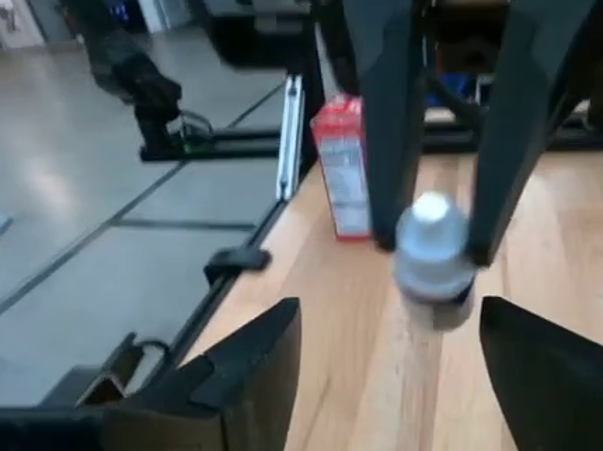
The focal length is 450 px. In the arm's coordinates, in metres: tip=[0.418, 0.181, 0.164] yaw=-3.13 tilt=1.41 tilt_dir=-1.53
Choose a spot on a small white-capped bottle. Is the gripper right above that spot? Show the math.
Small white-capped bottle: at (435, 272)
Where the gripper would land: (388, 314)
Offset right in the image ≈ 0.010 m
Offset up in the image ≈ -0.014 m (measured parallel to the ground, though from here the point appears above the landing spot)
Image right, in the arm's axes = (cos(yaw), sin(yaw)) = (cos(-3.13), sin(-3.13)) = (-1.000, -0.012)
Image up, in the arm's axes = (-sin(yaw), cos(yaw)) = (0.012, -1.000)
Move = offset right * image right + offset up * image up = 0.010 * (-1.000, -0.012) + (-0.014) * (0.012, -1.000) = (-0.010, 0.014) m
Target = tip + move = (0.418, 0.181) + (-0.010, 0.014) = (0.408, 0.195) m
Length of the move = sqrt((-0.010)^2 + 0.014^2) = 0.017 m
Lined up (within 0.02 m)? 0.017 < 0.02, so yes
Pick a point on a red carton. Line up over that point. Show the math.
Red carton: at (338, 135)
Where the gripper would land: (388, 314)
Offset right in the image ≈ -0.024 m
Offset up in the image ≈ 0.280 m
Image right, in the arm's axes = (cos(yaw), sin(yaw)) = (cos(-3.13), sin(-3.13)) = (-1.000, -0.012)
Image up, in the arm's axes = (-sin(yaw), cos(yaw)) = (0.012, -1.000)
Move = offset right * image right + offset up * image up = -0.024 * (-1.000, -0.012) + 0.280 * (0.012, -1.000) = (0.027, -0.280) m
Target = tip + move = (0.418, 0.181) + (0.027, -0.280) = (0.445, -0.099) m
Length of the move = sqrt(0.027^2 + (-0.280)^2) = 0.281 m
Lined up before moving (within 0.02 m)? 0.281 >= 0.02, so no
